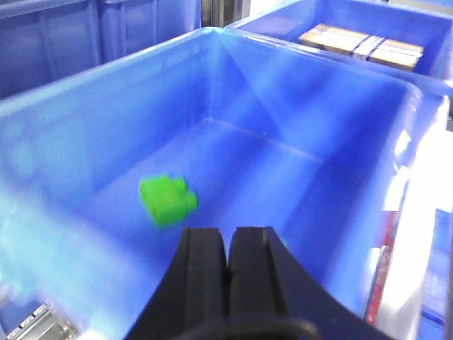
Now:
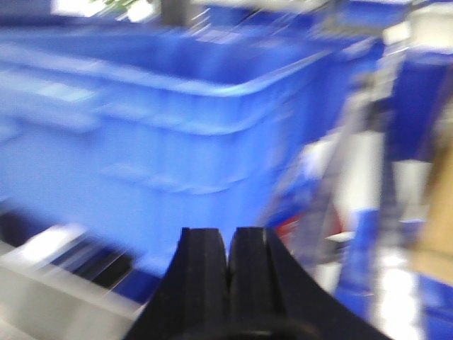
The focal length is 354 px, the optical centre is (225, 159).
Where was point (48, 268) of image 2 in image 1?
out of view
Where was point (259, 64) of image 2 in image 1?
[339, 91]
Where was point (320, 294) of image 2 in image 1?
on the gripper
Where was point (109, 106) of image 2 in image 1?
hidden
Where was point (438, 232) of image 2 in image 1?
out of view
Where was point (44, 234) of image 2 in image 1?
out of view
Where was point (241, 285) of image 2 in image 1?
on the gripper
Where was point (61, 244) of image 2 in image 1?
out of view
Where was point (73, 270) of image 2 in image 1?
out of view
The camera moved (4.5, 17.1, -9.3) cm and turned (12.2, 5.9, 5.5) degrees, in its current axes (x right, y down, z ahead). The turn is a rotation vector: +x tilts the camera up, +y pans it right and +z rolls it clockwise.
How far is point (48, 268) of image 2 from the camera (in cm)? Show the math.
In image 1: out of view, so can't triangulate
Depth ~ 31.6 cm
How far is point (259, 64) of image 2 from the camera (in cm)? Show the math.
In image 1: (339, 91)
Lens distortion: small
With the camera's turn undone = (339, 91) rotated by (-12.2, -5.9, -5.5) degrees = (295, 160)
Shift in y = 160 - 64 = 96 px
Pixels from centre = 160 - 159 = 1 px
Depth = (focal length * move down - pixels from centre * move ahead) / shift = (354 * 17.1 - 1 * (-9.3)) / 96 = (6053.4 - (-9.3)) / 96 = 6062.7 / 96 = 63.2 cm
